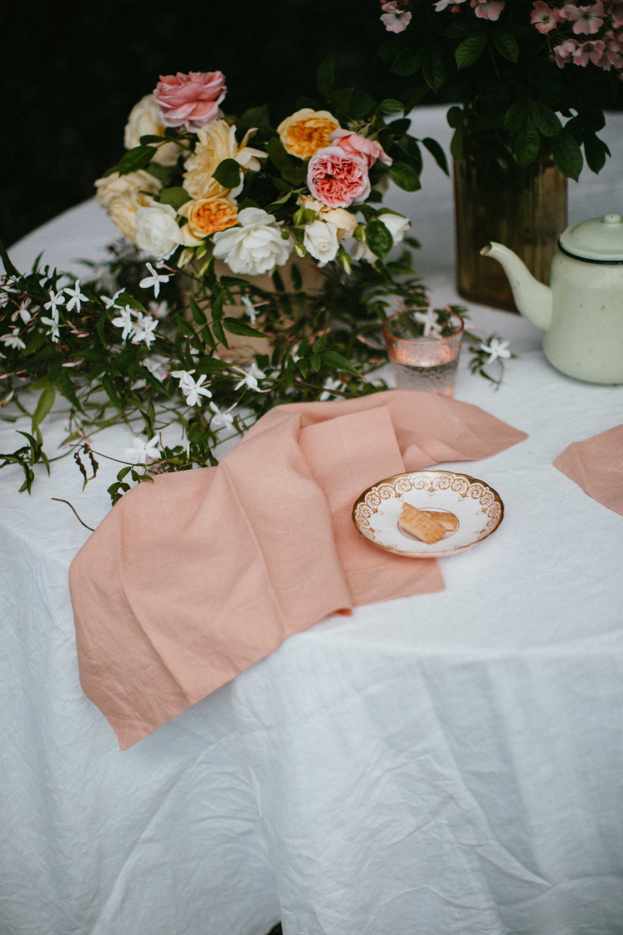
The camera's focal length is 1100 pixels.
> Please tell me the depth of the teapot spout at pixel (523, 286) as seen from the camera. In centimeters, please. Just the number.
124.9
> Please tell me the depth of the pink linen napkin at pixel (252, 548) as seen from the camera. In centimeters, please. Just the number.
99.6
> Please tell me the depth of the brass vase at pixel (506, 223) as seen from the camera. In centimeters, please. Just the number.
139.5
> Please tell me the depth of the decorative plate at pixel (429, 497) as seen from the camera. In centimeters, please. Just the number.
106.1
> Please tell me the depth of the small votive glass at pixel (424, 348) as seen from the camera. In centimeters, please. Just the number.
122.8
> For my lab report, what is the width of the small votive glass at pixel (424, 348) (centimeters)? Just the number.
8.0
